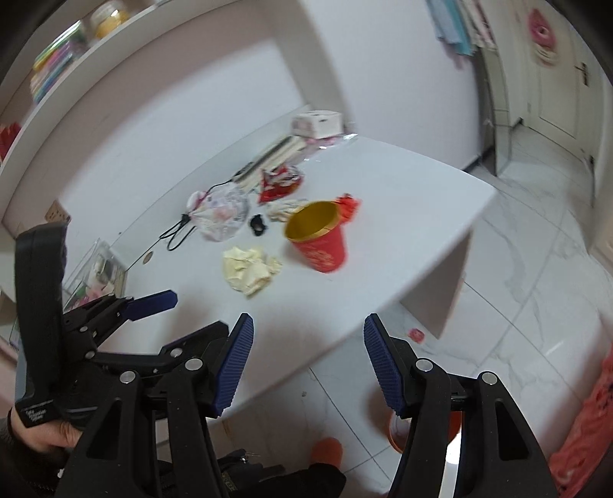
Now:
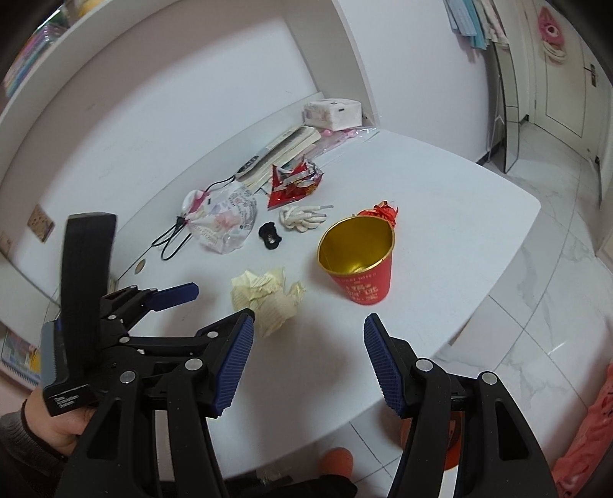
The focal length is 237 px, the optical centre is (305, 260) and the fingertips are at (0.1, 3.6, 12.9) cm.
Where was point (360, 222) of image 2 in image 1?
[317, 206]
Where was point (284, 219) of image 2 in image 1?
[268, 211]
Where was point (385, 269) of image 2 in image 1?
[337, 240]
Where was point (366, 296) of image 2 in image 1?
[322, 262]
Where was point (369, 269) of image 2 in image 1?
[318, 236]
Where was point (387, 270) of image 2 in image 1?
[338, 241]
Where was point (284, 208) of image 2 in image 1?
[270, 203]
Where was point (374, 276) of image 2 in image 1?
[325, 243]
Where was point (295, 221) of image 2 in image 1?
[277, 213]
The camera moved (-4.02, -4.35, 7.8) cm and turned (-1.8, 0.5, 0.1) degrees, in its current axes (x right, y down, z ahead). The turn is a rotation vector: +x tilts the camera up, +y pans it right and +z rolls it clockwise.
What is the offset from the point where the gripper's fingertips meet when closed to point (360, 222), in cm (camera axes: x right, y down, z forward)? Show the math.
Match in image 1: (317, 206)
Lens distortion: small
Corrected for the turn = (317, 206) rotated by (1.8, -0.5, -0.1) degrees = (315, 198)
Parallax in x = 315 − 360 = -45 px
Pixels from centre = 315 − 305 = 10 px
Depth = (focal length × move right − pixels from centre × move ahead) / parallax = (237 × (-4.02) − 10 × 7.8) / (-45) = (-952.74 − 78) / (-45) = -1030.74 / (-45) = 22.9 cm
Right of the camera ≈ 5.5 cm
Down from the camera ≈ -3.7 cm
From the fingertips = (right, down, depth) − fingertips = (5.5, -3.7, 22.9) − (0.1, 3.6, 12.9) = (5.4, -7.3, 10.0) cm
Between the fingers? no
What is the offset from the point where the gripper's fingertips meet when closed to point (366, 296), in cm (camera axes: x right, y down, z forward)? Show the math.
Match in image 1: (322, 262)
Lens distortion: small
Corrected for the turn = (322, 262) rotated by (1.8, -0.5, -0.1) degrees = (320, 255)
Parallax in x = 320 − 366 = -46 px
Pixels from centre = 320 − 305 = 15 px
Depth = (focal length × move right − pixels from centre × move ahead) / parallax = (237 × (-4.02) − 15 × 7.8) / (-46) = (-952.74 − 117) / (-46) = -1069.74 / (-46) = 23.3 cm
Right of the camera ≈ 6.3 cm
Down from the camera ≈ 3.7 cm
From the fingertips = (right, down, depth) − fingertips = (6.3, 3.7, 23.3) − (0.1, 3.6, 12.9) = (6.2, 0.1, 10.4) cm
Between the fingers? no
